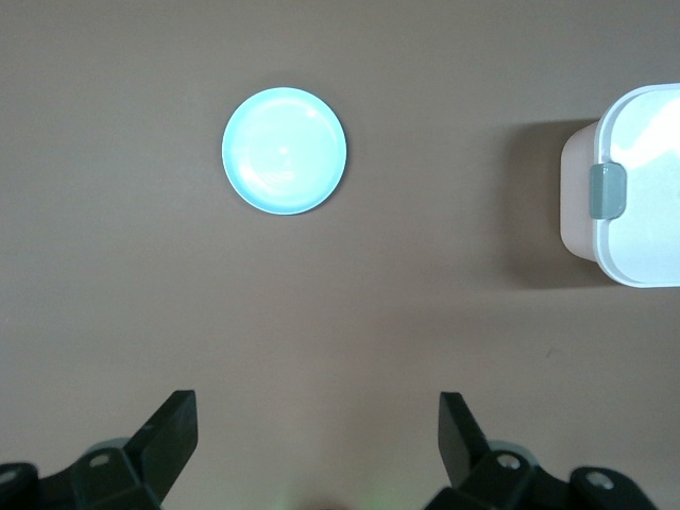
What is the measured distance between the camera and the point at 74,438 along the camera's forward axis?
0.69 m

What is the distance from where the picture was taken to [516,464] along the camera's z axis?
0.339 ft

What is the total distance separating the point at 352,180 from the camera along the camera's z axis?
0.63 meters

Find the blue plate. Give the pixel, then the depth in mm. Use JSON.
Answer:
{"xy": [285, 150], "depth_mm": 621}

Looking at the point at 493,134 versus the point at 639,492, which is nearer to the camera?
the point at 639,492

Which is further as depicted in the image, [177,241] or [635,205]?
[177,241]

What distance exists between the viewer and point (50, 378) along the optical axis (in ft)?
2.21

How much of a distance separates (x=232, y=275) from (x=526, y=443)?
0.56m

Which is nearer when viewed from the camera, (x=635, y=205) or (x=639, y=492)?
(x=639, y=492)

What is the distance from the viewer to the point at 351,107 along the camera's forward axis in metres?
0.62

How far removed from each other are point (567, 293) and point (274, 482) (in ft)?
1.89

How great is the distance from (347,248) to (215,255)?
0.686 feet

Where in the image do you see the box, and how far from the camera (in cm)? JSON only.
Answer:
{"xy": [628, 192], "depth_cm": 48.0}

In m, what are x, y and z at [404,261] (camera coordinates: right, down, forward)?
(0.096, 0.004, 0.648)

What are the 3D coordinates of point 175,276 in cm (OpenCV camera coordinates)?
(-26.6, 2.7, 65.2)

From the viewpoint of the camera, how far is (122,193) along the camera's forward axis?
0.64 metres

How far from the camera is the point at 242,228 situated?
0.64 meters

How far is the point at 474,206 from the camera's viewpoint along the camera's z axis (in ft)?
2.09

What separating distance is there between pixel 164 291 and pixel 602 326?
27.88 inches
